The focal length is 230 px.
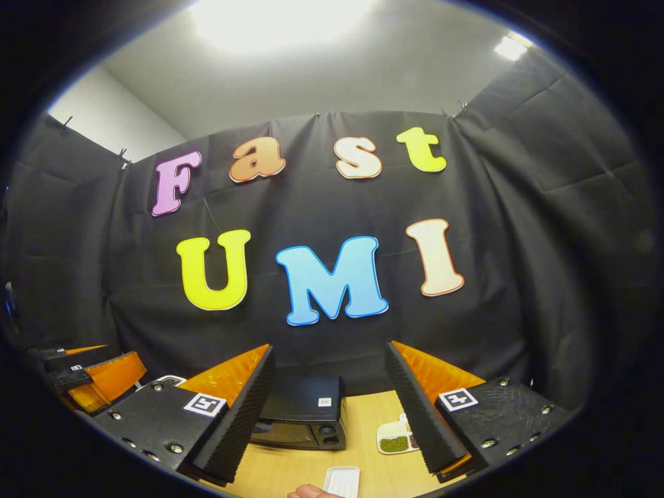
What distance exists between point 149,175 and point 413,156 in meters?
1.227

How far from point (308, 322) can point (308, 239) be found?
318 mm

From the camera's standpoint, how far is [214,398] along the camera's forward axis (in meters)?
0.063

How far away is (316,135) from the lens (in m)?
0.880

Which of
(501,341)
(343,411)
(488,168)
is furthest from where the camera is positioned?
(488,168)

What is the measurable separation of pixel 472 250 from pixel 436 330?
1.186 feet

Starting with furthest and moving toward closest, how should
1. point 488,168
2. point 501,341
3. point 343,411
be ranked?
point 488,168 > point 501,341 > point 343,411

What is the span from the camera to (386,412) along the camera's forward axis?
48.6 centimetres

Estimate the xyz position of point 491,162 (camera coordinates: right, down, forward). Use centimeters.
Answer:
(73.0, -44.8, 75.2)

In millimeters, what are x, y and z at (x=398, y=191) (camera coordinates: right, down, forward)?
(259, -251, 814)

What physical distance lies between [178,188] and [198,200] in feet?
0.459

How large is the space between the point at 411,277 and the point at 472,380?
0.683 metres

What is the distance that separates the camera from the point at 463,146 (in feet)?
2.850

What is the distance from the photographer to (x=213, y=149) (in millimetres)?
825

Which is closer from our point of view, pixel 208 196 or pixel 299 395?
pixel 299 395

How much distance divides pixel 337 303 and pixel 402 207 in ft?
1.504

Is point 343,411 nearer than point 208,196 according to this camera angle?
Yes

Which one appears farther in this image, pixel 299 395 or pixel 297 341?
pixel 297 341

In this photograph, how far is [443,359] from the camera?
2.075ft

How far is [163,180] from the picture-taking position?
29.52 inches

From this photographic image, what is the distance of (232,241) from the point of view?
0.744 metres

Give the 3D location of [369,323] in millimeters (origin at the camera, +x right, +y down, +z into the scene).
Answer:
(124, 278, 695)

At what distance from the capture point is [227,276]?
71.4 centimetres
